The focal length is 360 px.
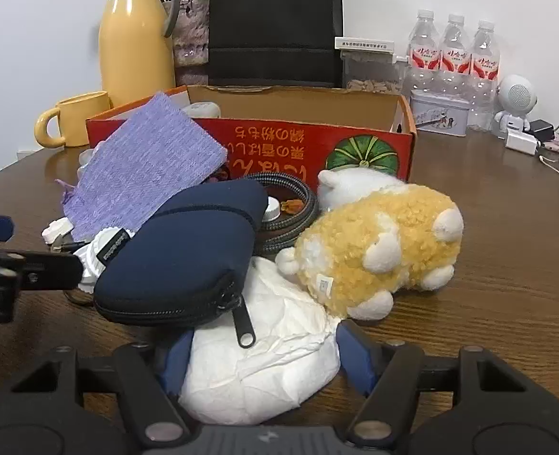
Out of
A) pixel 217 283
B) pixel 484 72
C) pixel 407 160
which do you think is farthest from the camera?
pixel 484 72

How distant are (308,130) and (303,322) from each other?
18.0 centimetres

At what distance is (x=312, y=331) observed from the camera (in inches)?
5.40

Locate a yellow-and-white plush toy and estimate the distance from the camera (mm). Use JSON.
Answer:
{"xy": [381, 246], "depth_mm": 161}

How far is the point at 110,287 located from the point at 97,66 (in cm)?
98.0

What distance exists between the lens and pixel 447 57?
22.27 inches

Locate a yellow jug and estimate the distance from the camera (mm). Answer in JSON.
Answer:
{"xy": [135, 49], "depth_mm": 520}

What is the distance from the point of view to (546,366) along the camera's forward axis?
0.147 m

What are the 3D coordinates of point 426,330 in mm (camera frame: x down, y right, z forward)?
(56, 82, 179)

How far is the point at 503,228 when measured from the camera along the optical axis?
0.277 meters

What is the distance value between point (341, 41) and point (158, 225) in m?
0.485

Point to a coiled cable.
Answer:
[294, 207]

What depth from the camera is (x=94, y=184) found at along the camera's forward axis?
0.281 meters

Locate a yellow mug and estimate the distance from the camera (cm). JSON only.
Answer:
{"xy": [74, 119], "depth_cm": 48.8}

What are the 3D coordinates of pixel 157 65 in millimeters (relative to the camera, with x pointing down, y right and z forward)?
(-286, -211, 556)

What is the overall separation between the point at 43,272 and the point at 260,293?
0.103m

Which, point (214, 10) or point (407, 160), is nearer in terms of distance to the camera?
point (407, 160)

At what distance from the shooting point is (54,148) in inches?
19.63

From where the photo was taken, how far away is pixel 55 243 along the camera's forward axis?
0.796 ft

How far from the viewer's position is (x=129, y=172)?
0.276 metres

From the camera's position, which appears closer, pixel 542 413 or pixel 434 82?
pixel 542 413

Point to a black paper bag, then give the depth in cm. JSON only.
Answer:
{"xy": [275, 16], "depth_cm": 57.6}
